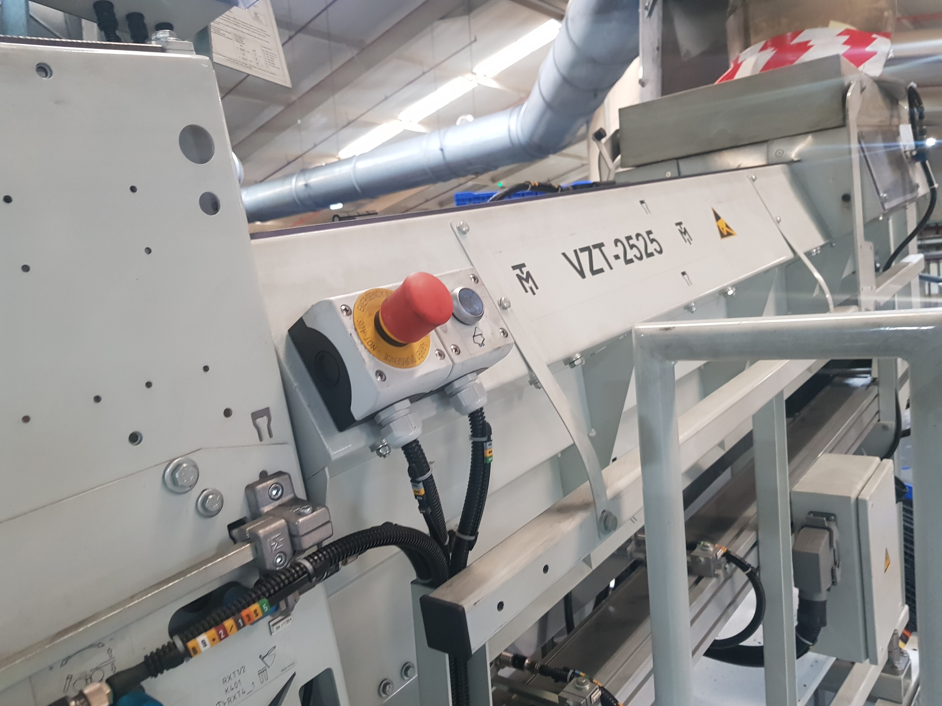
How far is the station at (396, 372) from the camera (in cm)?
50.6
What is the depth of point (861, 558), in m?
1.193
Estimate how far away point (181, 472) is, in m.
0.427
